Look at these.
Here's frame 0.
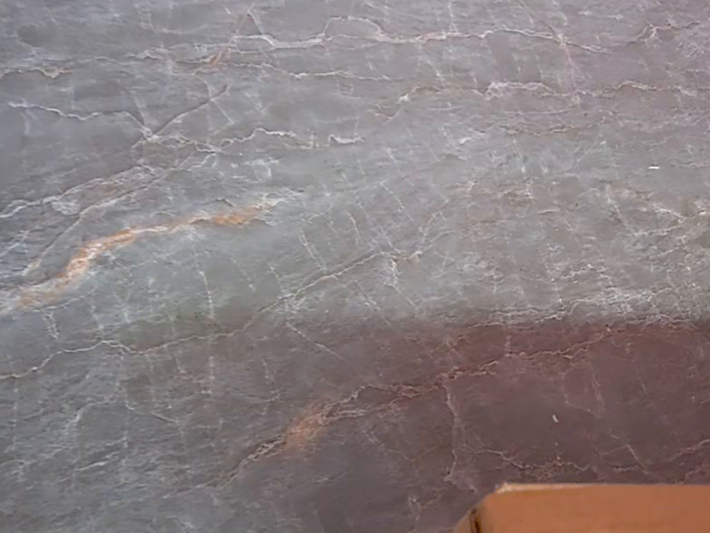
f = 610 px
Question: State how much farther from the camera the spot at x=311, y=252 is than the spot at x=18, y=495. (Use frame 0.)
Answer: 5.4 centimetres

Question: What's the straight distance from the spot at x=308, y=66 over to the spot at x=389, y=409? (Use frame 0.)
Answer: 18.2 centimetres

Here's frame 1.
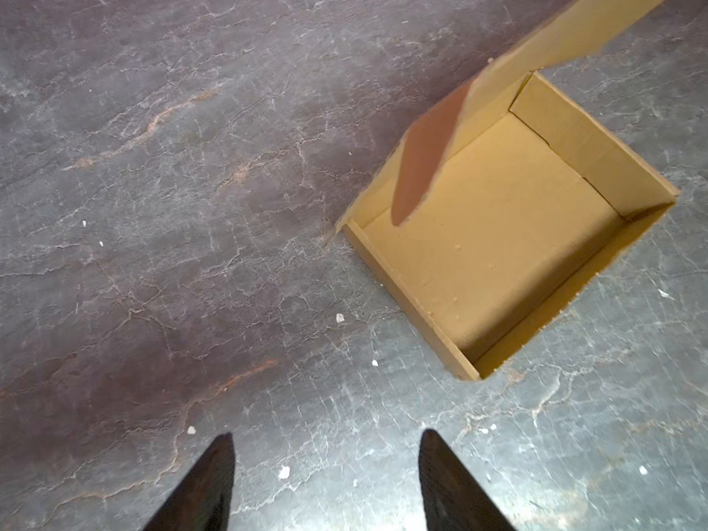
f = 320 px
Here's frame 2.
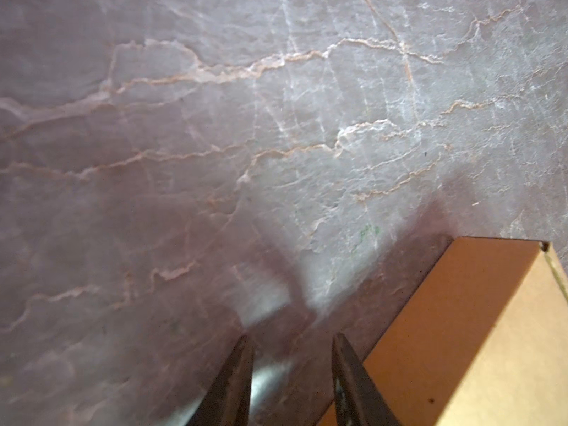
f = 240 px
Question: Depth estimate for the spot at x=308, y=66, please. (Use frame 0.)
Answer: 35.2 centimetres

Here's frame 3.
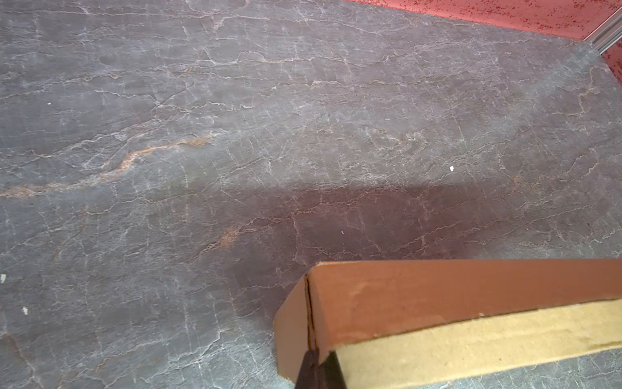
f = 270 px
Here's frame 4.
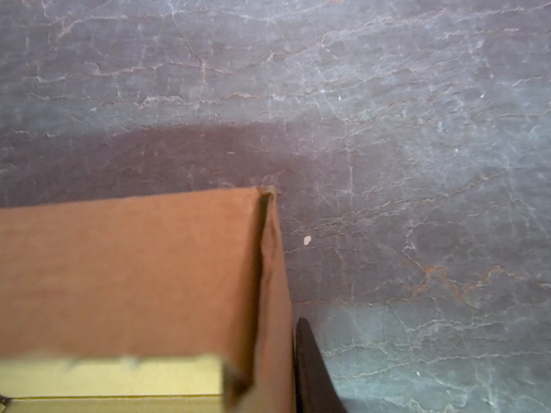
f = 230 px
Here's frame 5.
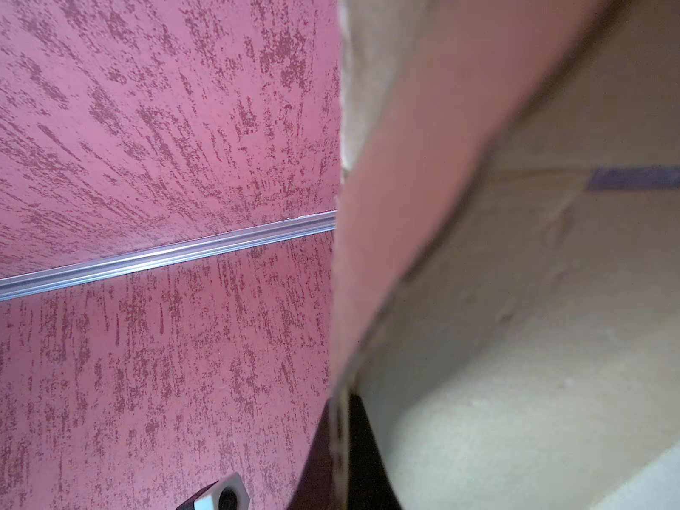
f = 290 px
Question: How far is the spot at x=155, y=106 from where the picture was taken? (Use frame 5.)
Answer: 32.3 centimetres

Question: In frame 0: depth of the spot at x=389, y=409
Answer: 25.8 centimetres

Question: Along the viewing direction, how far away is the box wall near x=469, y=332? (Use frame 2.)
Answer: 9.3 centimetres

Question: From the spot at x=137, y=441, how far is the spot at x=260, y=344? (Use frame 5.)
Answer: 28.2 centimetres

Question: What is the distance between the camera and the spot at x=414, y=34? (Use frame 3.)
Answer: 44.1 centimetres

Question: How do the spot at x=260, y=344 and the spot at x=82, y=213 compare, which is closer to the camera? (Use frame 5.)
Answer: The spot at x=82, y=213

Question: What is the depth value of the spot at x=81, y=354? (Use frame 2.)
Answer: 8.3 centimetres

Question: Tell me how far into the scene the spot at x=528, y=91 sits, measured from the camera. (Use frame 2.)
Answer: 16.7 centimetres

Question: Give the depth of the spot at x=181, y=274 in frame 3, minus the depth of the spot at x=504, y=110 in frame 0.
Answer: -11.6 centimetres

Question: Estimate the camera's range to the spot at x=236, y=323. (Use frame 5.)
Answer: 65.9 centimetres

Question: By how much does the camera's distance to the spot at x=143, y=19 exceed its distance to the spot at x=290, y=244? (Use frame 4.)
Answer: 7.2 centimetres

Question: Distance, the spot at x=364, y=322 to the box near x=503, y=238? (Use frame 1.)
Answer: 13.7 centimetres

